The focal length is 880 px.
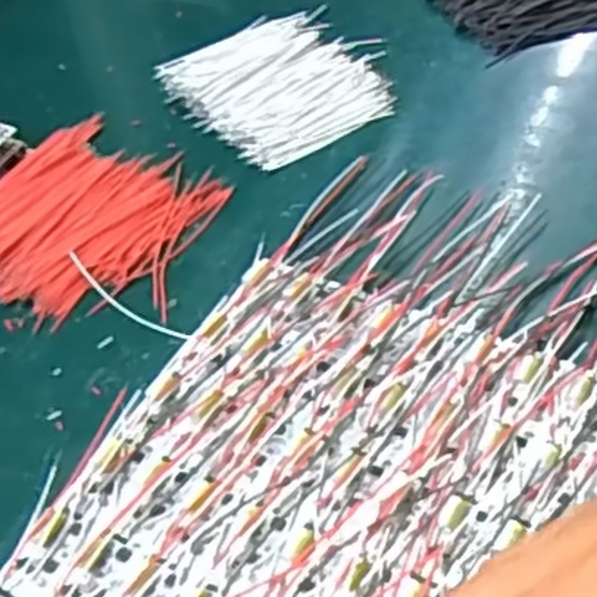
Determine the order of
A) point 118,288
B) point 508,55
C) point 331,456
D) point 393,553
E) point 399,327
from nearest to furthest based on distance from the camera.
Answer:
point 393,553
point 331,456
point 399,327
point 118,288
point 508,55

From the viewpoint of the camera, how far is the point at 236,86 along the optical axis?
20.12 inches

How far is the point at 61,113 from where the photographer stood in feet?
1.74

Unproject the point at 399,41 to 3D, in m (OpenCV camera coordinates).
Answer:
(0.062, -0.155, 0.525)

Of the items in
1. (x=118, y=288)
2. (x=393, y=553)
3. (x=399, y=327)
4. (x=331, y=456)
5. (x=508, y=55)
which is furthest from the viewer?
(x=508, y=55)

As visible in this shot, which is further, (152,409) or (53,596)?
(152,409)

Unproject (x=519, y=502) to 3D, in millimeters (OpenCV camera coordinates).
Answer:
(81, 75, 315)

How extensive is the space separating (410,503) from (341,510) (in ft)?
0.09

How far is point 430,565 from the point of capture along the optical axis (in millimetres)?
307

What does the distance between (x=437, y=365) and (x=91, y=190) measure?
21.4 centimetres

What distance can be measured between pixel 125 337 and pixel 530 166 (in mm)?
212

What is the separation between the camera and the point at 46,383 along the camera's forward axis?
0.40 metres

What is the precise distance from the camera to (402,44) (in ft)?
1.71

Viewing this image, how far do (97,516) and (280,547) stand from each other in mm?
73

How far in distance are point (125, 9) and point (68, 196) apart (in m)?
0.22

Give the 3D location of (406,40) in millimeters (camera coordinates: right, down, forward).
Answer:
(66, -156, 525)

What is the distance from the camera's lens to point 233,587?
1.041ft

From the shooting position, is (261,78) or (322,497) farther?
(261,78)

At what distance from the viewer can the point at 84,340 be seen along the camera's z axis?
41.1 cm

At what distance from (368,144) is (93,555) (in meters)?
0.25

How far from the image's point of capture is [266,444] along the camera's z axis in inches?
13.88

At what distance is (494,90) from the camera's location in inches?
19.09

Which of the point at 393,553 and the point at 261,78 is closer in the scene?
the point at 393,553
